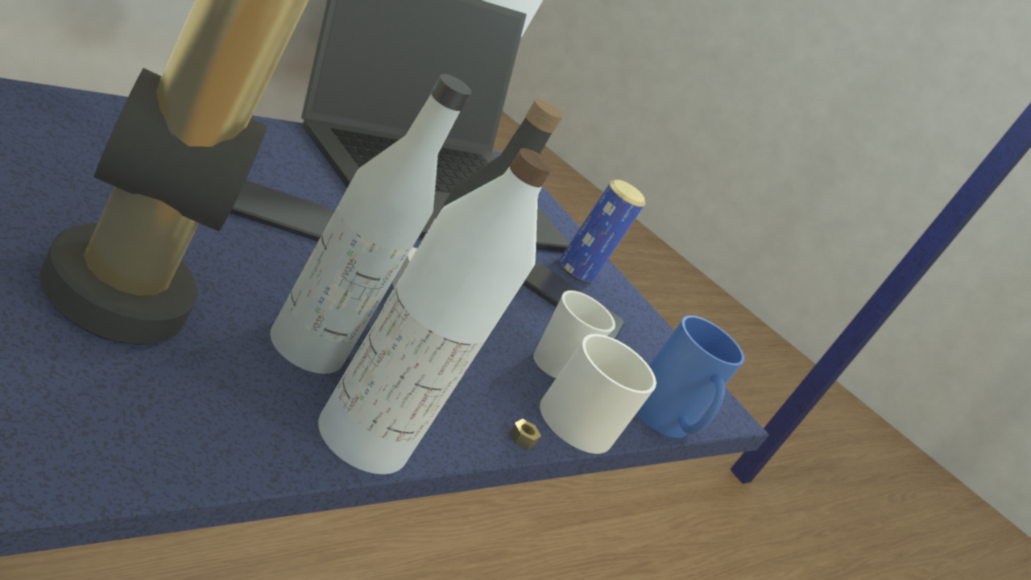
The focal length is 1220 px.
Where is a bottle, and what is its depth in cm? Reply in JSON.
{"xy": [436, 320], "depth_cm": 98.2}
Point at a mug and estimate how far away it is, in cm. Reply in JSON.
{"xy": [594, 396], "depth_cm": 123.7}
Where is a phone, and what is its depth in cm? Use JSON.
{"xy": [282, 211], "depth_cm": 132.2}
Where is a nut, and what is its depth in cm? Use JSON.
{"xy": [524, 434], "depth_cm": 120.8}
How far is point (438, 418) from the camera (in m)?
1.178
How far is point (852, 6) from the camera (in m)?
3.764
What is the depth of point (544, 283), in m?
1.512
